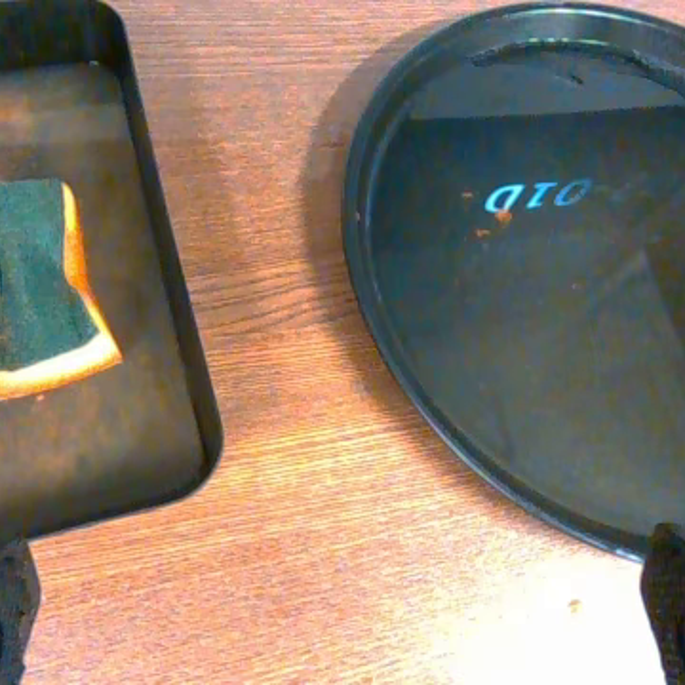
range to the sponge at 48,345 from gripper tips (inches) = 8.2
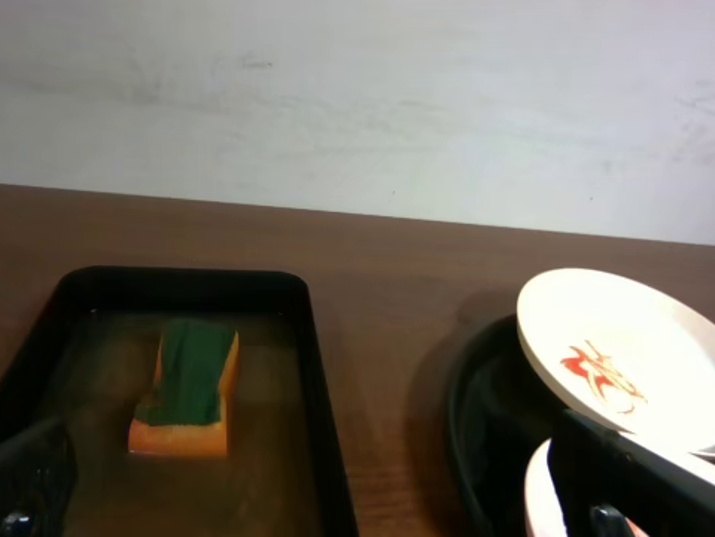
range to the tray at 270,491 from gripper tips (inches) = 7.8
